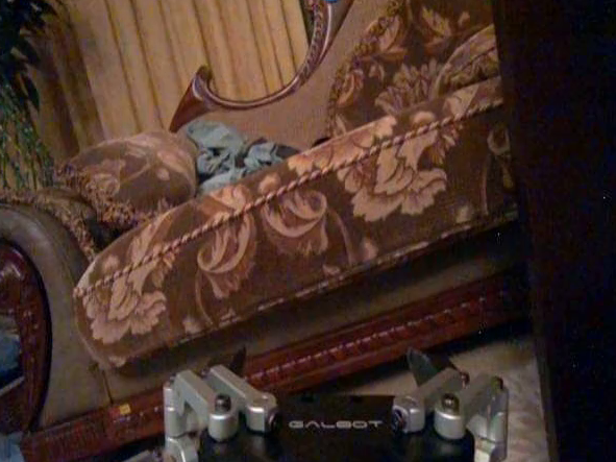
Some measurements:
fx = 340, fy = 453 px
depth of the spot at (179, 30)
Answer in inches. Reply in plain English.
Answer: From where the picture was taken, the spot at (179, 30) is about 90.0 in away.
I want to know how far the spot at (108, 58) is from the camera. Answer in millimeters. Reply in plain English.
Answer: The spot at (108, 58) has a depth from the camera of 2309 mm.
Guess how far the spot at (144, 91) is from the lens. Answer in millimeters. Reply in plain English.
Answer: The camera sees the spot at (144, 91) at a depth of 2361 mm.
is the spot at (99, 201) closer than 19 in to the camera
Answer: no
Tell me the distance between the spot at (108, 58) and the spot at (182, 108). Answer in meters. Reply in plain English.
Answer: The segment joining the spot at (108, 58) and the spot at (182, 108) has a length of 1.041 m.
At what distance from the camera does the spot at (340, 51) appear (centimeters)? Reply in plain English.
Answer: The estimated depth of the spot at (340, 51) from the camera is 158.9 cm.
